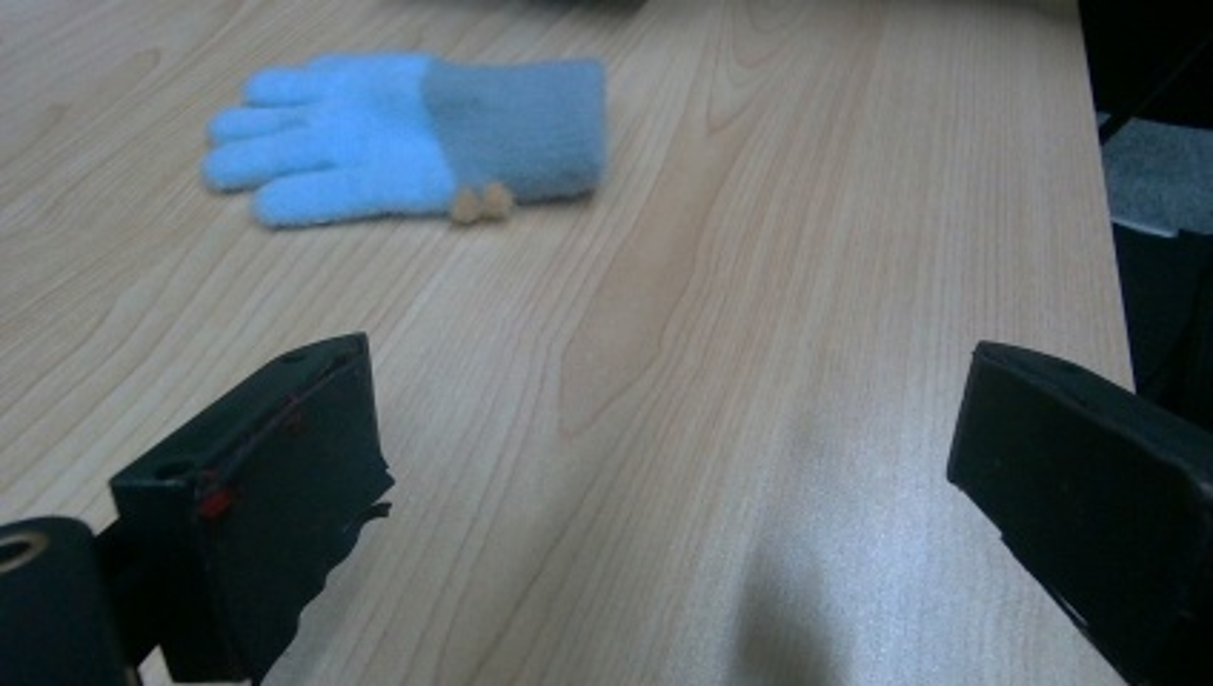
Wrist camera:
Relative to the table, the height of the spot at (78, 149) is 0 cm.
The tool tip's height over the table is 3 cm.
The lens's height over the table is 13 cm.
